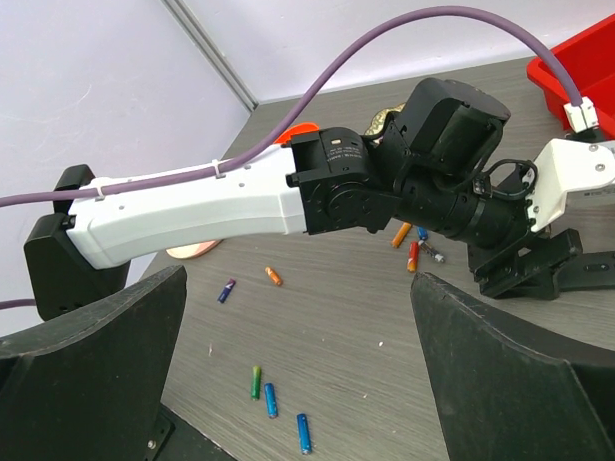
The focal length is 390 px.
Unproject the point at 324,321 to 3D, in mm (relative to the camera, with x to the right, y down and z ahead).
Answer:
(23, 121, 523)

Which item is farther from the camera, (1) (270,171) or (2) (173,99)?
(2) (173,99)

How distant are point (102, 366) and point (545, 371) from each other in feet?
0.30

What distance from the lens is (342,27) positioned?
772 mm

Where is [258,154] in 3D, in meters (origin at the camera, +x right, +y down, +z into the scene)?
(-0.039, -0.061, 0.313)

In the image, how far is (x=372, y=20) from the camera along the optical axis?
2.394ft

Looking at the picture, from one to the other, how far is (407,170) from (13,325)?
796mm

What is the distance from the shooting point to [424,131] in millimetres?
281

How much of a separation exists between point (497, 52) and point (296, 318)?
563mm

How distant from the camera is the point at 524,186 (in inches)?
13.05

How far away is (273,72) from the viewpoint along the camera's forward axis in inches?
38.07

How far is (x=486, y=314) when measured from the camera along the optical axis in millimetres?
99

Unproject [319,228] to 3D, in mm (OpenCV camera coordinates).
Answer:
(9, -2, 312)

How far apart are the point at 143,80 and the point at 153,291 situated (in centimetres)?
88.6

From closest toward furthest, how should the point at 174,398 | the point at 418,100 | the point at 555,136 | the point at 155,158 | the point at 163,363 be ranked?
the point at 163,363, the point at 418,100, the point at 555,136, the point at 174,398, the point at 155,158

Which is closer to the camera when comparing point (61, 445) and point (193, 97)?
point (61, 445)

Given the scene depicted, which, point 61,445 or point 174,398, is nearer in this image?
point 61,445

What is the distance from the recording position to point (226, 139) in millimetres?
1045

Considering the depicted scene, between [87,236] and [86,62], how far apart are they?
0.65 metres

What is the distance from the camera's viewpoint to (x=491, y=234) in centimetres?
33.7

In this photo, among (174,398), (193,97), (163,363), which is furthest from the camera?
(193,97)

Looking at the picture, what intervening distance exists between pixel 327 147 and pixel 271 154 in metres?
0.04

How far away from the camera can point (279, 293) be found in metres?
0.59
